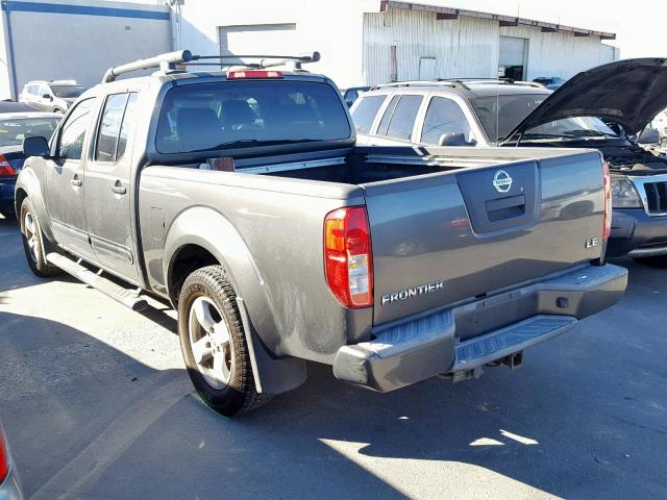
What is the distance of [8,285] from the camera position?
681 centimetres

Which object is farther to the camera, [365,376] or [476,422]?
[476,422]

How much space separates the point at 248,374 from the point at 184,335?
0.76 meters

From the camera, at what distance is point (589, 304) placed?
378cm

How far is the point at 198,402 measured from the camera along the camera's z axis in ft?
13.8

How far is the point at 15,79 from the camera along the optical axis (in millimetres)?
30094

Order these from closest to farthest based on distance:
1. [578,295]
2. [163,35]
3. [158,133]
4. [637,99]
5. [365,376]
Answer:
[365,376]
[578,295]
[158,133]
[637,99]
[163,35]

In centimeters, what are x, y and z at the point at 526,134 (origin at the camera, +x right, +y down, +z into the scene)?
(201, -120, 709)

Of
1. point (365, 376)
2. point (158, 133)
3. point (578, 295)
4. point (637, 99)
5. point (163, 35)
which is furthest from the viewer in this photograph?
point (163, 35)

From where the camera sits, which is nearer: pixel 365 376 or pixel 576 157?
pixel 365 376

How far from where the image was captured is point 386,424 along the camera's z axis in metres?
3.90

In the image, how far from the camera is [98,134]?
516 centimetres

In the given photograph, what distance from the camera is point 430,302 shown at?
3.26 metres

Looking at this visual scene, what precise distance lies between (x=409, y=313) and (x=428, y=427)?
100cm

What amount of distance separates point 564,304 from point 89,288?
4.69m

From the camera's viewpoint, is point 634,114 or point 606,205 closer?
point 606,205

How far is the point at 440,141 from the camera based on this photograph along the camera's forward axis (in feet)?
21.5

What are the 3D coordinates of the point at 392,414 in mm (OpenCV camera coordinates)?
(348, 969, 4023)

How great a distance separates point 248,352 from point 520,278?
149 cm

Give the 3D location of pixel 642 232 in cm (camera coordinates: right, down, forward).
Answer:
(271, -15, 597)

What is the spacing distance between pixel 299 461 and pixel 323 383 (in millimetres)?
932

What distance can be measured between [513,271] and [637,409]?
1250mm

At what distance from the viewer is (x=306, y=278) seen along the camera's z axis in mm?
3123
